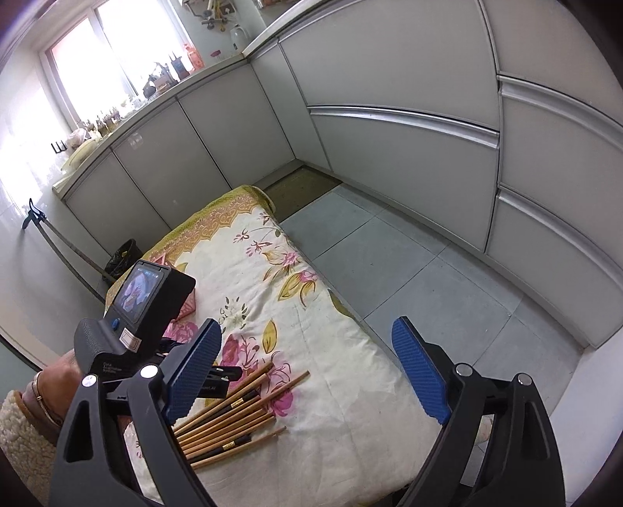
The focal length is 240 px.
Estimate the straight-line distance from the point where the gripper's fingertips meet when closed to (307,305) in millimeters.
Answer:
198

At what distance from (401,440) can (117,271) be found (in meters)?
1.123

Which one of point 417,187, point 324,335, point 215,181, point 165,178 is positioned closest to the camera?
point 324,335

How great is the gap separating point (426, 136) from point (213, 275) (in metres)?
0.555

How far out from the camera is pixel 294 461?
187 mm

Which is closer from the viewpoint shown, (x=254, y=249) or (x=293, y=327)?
(x=293, y=327)

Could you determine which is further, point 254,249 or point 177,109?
point 177,109

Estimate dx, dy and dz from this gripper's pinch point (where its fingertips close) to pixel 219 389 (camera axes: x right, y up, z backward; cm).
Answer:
(-7.9, -8.1, -5.3)

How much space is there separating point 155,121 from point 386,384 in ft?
4.168

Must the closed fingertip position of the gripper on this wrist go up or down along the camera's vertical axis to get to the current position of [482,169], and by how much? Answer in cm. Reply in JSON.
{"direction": "up", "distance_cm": 21.5}

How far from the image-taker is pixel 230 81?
897 millimetres

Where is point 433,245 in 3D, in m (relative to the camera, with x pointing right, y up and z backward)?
(0.400, 0.041, -0.682)

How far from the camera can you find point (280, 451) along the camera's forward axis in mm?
200

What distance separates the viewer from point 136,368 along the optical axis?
5.10 inches

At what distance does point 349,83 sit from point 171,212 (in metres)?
1.044

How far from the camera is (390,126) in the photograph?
0.525 metres

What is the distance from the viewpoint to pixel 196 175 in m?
1.081

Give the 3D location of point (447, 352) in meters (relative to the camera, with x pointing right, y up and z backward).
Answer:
(0.334, -0.224, -0.467)

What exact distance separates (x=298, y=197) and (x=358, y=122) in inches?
22.58

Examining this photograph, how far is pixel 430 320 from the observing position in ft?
1.764

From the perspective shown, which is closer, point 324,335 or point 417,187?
point 324,335

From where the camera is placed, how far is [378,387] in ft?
0.709

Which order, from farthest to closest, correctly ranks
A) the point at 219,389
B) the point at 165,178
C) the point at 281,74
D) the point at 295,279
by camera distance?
the point at 165,178
the point at 281,74
the point at 295,279
the point at 219,389

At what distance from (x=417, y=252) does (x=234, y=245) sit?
1.743ft

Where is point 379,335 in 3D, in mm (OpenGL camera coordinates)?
(183, -198, -571)

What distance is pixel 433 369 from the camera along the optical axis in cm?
6.8

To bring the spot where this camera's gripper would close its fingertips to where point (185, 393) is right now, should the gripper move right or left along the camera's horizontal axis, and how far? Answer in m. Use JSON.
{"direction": "left", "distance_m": 0.044}
